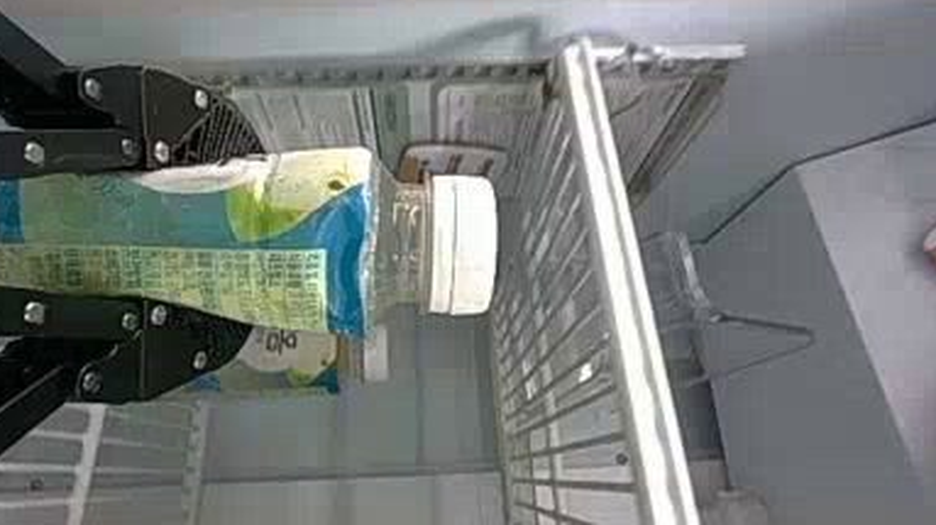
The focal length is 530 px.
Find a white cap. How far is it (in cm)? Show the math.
Location: (463, 213)
Opposite edges: (461, 314), (463, 177)
Size in pixels = sqrt((463 - 461)^2 + (314 - 177)^2) = 137 px
Physical size: about 3.9 cm
Depth = focal length * physical size / size in pixels = 530 * 3.9 / 137 = 15.1 cm
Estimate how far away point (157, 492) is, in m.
0.420
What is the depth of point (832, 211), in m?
0.354
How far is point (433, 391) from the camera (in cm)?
51.2
